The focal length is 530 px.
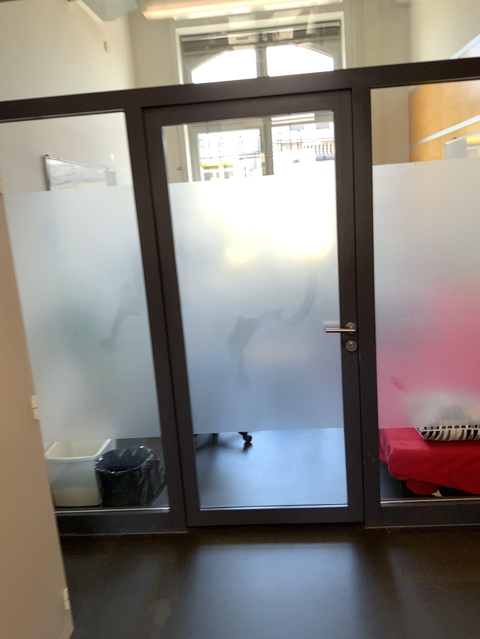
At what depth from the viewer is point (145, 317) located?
255 centimetres

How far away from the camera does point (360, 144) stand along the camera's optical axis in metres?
2.31

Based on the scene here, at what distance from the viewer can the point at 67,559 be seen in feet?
8.23

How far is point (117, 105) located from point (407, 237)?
141 centimetres

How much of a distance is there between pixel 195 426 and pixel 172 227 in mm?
997

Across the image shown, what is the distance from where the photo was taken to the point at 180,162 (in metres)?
2.42

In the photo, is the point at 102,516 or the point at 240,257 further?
the point at 102,516

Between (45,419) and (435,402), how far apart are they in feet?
6.35

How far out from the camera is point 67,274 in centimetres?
254

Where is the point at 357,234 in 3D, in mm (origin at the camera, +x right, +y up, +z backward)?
(533, 350, -2395)

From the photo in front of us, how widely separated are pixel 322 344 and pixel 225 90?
1234 millimetres

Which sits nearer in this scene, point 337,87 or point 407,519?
point 337,87

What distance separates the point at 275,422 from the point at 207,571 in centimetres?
74

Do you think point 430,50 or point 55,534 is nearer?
point 55,534

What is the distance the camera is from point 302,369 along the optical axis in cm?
258

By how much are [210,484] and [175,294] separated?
125 centimetres

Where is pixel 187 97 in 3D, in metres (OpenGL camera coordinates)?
(-0.22, 0.94, -2.32)

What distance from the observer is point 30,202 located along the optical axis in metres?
2.50

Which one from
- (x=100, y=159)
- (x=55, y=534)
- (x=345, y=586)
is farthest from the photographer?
(x=100, y=159)

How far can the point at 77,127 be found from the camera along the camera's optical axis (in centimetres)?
397

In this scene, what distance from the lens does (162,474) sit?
2748mm

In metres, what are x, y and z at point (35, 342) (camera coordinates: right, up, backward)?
(-1.00, -0.14, -2.61)

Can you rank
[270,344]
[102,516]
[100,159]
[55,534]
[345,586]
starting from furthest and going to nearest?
[100,159], [102,516], [270,344], [345,586], [55,534]
